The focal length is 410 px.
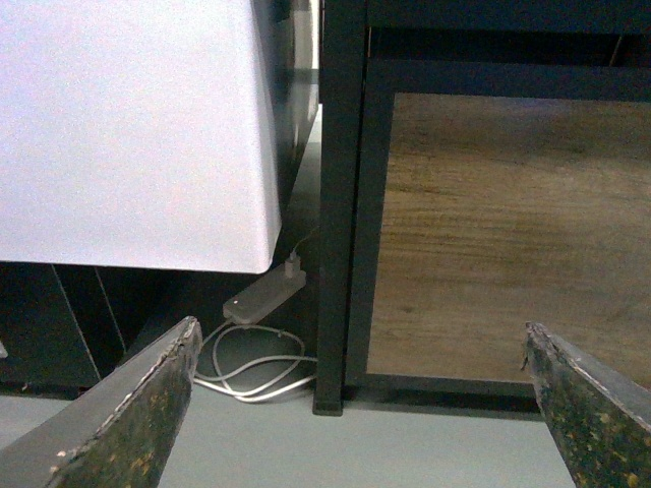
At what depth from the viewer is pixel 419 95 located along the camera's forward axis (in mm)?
394

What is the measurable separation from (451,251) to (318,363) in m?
0.284

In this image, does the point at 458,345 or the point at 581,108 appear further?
the point at 458,345

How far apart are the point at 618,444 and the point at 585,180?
0.433m

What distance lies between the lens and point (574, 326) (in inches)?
21.00

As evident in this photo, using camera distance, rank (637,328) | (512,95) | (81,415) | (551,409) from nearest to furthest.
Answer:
(81,415)
(551,409)
(512,95)
(637,328)

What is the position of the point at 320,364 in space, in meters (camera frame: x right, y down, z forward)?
(-0.006, 0.182, 0.637)

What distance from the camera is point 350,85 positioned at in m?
0.388

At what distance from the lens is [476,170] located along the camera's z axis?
429 mm

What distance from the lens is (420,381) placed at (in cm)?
62.8

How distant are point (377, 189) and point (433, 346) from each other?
0.262 m

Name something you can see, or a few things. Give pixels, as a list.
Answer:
- white freezer (123,122)

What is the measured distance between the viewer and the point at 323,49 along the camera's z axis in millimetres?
363

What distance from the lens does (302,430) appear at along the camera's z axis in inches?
26.94

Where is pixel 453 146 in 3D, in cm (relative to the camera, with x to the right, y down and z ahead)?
(13.3, -10.5, 41.9)

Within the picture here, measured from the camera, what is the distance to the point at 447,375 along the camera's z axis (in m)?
0.616

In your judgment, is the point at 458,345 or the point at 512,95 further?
the point at 458,345

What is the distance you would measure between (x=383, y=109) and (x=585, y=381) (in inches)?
14.29
